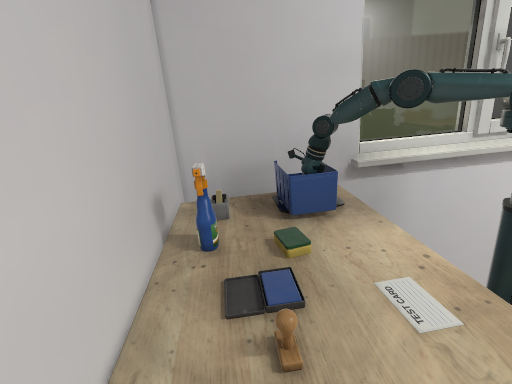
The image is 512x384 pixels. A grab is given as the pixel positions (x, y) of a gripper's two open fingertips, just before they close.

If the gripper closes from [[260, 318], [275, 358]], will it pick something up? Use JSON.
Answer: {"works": false, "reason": "misses"}

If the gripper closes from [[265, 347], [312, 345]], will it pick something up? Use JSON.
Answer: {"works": false, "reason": "slips"}

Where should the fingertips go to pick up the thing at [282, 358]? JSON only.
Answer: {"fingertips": [[268, 332], [304, 327]]}

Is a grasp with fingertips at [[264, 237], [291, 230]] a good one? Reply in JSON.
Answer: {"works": false, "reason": "misses"}

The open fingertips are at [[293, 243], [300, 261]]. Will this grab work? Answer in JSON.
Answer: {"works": false, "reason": "finger_hits_object"}

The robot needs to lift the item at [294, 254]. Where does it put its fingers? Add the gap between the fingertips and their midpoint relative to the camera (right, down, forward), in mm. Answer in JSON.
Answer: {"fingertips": [[279, 252], [314, 250]], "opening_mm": 84, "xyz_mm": [98, 143, 665]}

